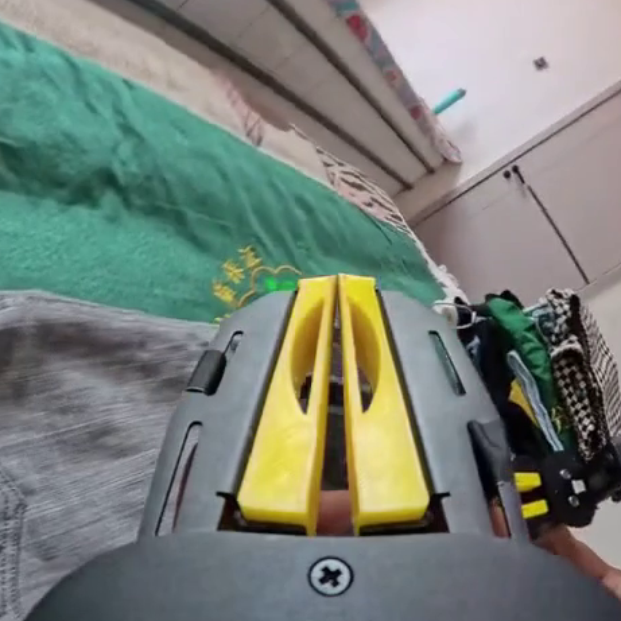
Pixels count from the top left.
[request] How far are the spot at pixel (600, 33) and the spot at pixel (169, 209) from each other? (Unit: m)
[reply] 4.4 m
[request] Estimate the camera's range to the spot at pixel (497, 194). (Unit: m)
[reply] 3.1 m
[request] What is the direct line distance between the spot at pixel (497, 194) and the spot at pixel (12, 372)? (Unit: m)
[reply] 3.6 m
